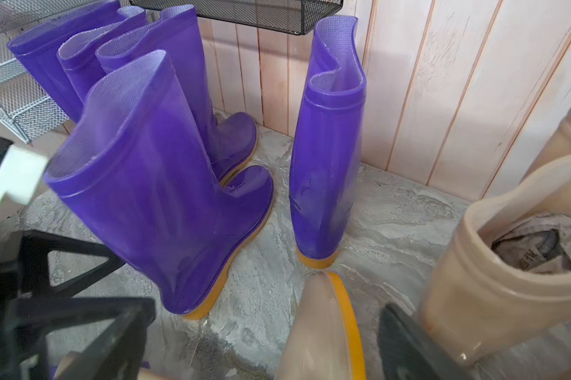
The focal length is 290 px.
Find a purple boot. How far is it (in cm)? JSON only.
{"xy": [130, 173], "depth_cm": 20.7}
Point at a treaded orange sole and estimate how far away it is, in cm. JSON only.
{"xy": [310, 262], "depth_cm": 39.3}
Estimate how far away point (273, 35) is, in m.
0.552
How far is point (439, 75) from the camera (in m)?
0.414
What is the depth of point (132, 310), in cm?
9.1
